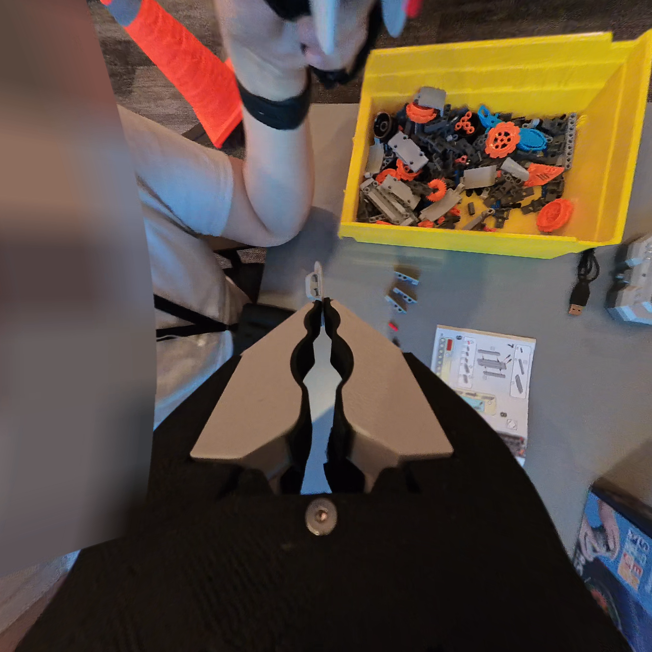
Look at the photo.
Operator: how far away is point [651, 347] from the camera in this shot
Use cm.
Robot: I'd estimate 33.6 cm.
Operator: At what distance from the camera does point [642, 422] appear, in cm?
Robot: Point [642, 422] sits about 33.5 cm away.
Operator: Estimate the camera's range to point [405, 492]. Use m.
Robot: 0.057 m or so.
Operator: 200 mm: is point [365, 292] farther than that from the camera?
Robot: Yes
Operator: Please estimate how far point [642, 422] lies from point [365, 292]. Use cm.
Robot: They're about 37.8 cm apart.
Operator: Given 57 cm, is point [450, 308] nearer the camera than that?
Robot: Yes
